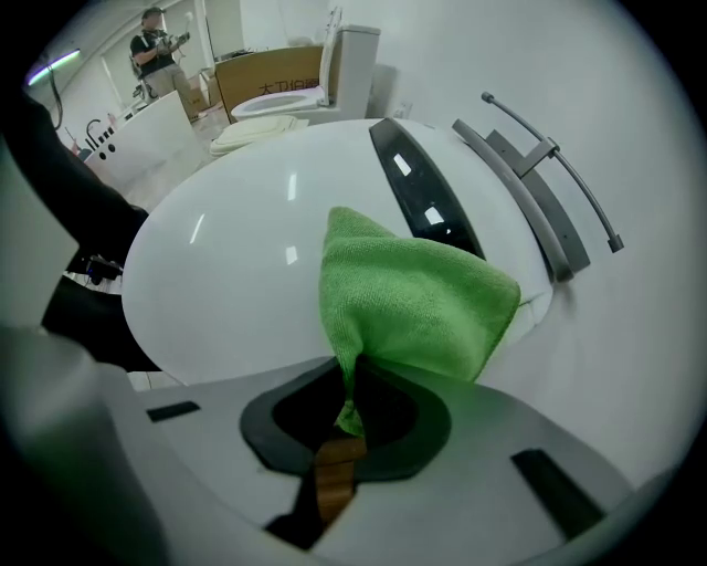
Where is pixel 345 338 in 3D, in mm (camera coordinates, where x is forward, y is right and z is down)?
(99, -5, 37)

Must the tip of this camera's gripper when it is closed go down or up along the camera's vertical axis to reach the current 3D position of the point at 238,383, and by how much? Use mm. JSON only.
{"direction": "down", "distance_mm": 39}

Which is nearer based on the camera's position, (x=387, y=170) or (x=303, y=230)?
(x=303, y=230)

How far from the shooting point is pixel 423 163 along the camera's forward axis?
0.147 m

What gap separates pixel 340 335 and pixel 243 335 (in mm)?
82

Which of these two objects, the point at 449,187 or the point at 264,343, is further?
the point at 449,187

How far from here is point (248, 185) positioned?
178mm

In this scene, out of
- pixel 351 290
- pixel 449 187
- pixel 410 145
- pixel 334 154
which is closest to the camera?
pixel 351 290

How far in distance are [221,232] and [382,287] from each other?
179mm

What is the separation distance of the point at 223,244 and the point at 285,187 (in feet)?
0.304

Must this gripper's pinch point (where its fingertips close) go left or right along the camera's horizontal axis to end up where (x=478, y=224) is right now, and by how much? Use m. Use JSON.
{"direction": "right", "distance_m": 0.120}

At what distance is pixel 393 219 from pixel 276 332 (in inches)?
5.38

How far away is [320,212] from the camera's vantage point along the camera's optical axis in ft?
0.498

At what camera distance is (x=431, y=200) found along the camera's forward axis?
5.37 inches

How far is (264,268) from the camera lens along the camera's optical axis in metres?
0.134

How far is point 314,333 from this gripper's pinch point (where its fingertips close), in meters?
0.026

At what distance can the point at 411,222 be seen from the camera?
14.0 centimetres

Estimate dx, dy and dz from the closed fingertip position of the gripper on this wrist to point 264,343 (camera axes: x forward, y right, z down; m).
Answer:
(0.006, -0.060, -0.004)

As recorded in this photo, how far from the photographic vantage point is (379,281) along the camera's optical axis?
0.104m

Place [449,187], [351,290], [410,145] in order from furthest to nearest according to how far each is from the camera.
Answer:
[410,145] > [449,187] > [351,290]

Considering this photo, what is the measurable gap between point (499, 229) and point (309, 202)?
19.0 cm

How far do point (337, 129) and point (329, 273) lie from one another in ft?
0.857

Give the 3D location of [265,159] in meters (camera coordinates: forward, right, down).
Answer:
(0.197, -0.128, -0.174)

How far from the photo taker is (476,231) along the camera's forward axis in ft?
0.400

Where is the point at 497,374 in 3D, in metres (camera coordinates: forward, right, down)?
(0.090, 0.107, 0.071)

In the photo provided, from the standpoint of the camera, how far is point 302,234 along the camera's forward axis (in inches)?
5.65
